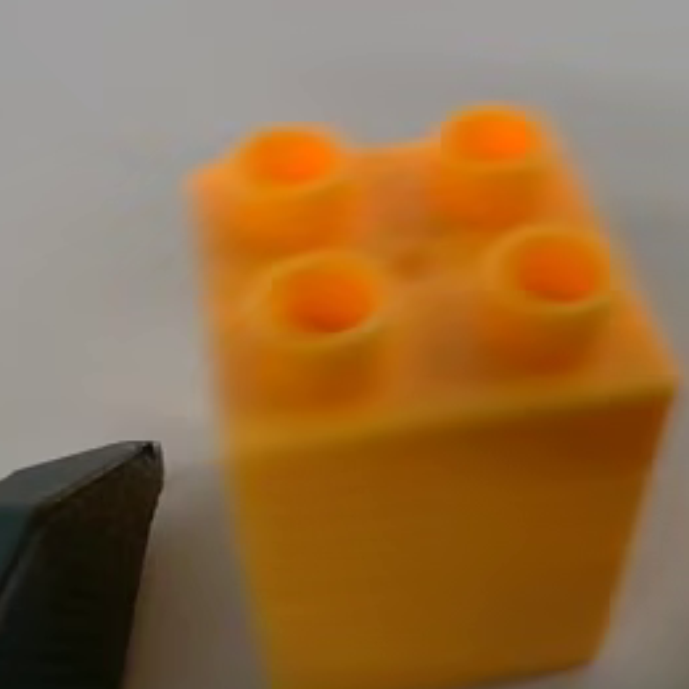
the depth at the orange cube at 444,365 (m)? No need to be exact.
0.07 m

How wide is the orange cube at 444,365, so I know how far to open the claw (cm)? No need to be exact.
3 cm

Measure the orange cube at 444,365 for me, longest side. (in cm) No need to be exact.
5 cm

